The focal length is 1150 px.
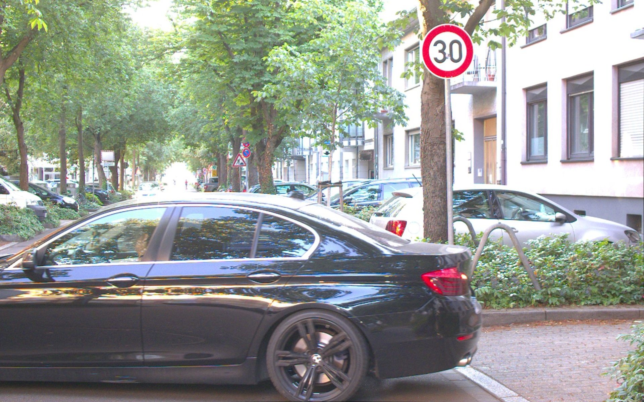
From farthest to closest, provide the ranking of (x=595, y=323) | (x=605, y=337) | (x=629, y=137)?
(x=629, y=137) → (x=595, y=323) → (x=605, y=337)

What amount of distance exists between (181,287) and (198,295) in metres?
0.16

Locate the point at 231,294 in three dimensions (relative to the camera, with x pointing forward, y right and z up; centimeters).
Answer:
(768, -59, -65)

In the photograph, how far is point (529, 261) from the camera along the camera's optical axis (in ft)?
42.2

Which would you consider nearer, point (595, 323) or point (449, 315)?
point (449, 315)

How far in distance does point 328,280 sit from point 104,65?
35992 millimetres

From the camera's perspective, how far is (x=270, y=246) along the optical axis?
7.89 meters

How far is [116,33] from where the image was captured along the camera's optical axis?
35.9 metres

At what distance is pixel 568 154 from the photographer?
2711 centimetres

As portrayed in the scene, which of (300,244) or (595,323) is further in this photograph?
(595,323)

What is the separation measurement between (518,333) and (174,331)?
483 centimetres

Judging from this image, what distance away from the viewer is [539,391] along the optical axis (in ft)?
27.9

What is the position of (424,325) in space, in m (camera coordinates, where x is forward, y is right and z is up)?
(7.58, 0.69, -0.85)

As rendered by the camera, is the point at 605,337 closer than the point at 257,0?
Yes

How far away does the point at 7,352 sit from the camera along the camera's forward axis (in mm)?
7931

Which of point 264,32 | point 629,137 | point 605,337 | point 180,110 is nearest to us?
point 605,337

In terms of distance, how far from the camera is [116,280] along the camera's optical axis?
7814 mm

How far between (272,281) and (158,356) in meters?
1.03

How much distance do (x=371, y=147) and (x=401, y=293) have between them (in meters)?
50.1

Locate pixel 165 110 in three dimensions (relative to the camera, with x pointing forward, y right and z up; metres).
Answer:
(77.69, -10.43, 5.84)

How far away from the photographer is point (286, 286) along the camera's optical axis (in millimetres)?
7721

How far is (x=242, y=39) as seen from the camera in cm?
4012

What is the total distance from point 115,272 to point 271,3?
2932 centimetres
